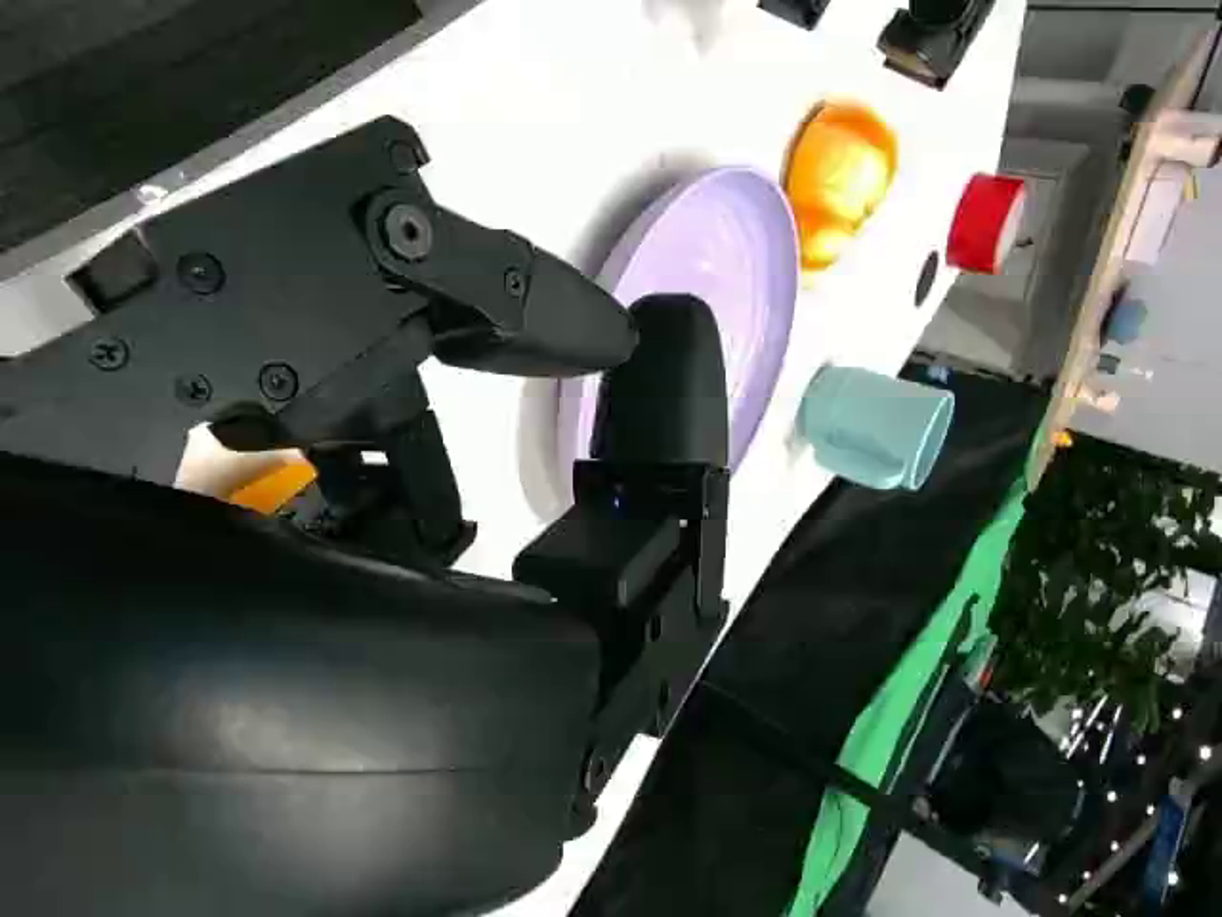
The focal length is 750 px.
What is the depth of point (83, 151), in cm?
76.1
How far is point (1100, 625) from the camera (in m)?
3.86
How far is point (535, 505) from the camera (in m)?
0.33
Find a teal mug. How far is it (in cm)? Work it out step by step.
Pixel: (875, 428)
Opposite edges: (800, 411), (940, 447)
Apparent span = √((940 − 800)² + (447 − 411)²) = 145 px
Physical span ≈ 10.9 cm
Depth = focal length × physical span ÷ apparent span = 750 × 10.9 ÷ 145 = 56.4 cm
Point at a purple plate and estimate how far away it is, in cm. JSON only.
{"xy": [715, 239], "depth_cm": 36.7}
